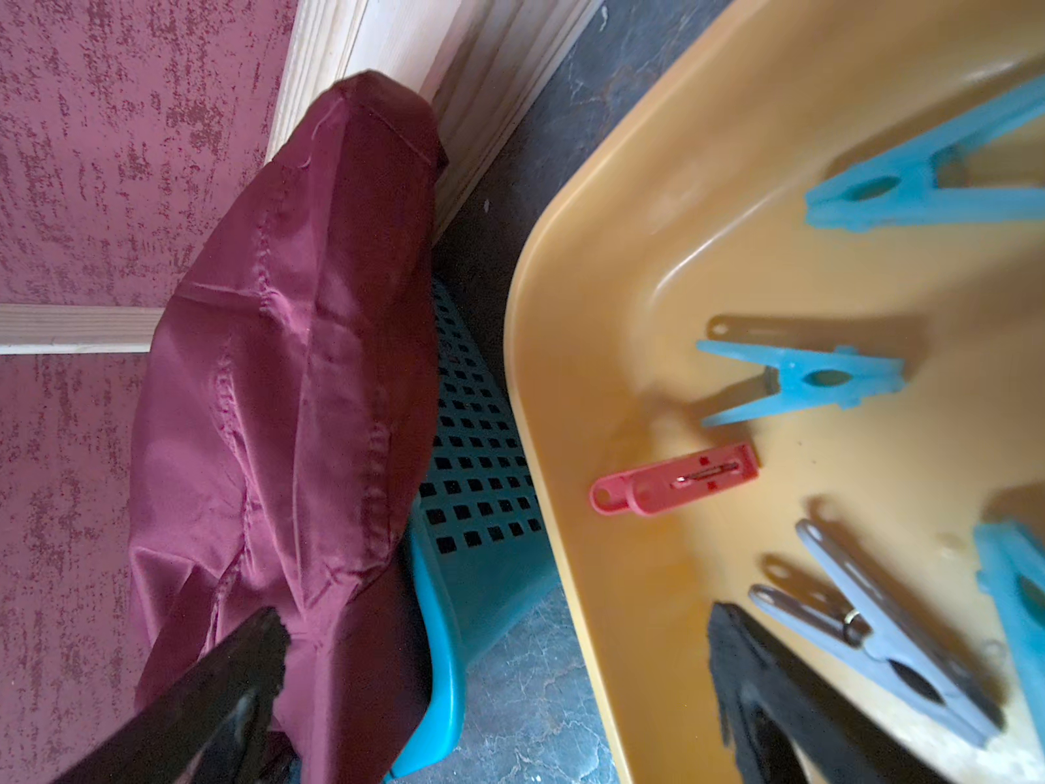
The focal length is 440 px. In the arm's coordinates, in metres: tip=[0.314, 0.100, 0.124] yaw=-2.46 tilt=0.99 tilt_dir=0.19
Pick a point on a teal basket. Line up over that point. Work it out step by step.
Teal basket: pixel (477, 475)
Going straight down, the gripper lands at: (733, 526)
Gap right in the picture ≈ -0.088 m
Gap up in the picture ≈ 0.007 m
Picture right, in the arm's axes = (cos(yaw), sin(yaw)) = (cos(-2.46), sin(-2.46)) = (-0.777, -0.630)
Picture up, in the arm's axes = (-sin(yaw), cos(yaw)) = (0.630, -0.777)
Move = gap right · picture right + gap up · picture up = -0.088 · (-0.777, -0.630) + 0.007 · (0.630, -0.777) = (0.073, 0.050) m
Target = tip + move = (0.314, 0.100) + (0.073, 0.050) = (0.387, 0.150) m
Distance to move = √(0.073² + 0.050²) = 0.088 m
Lined up before the move (within 0.02 m)? 0.088 ≥ 0.02, so no
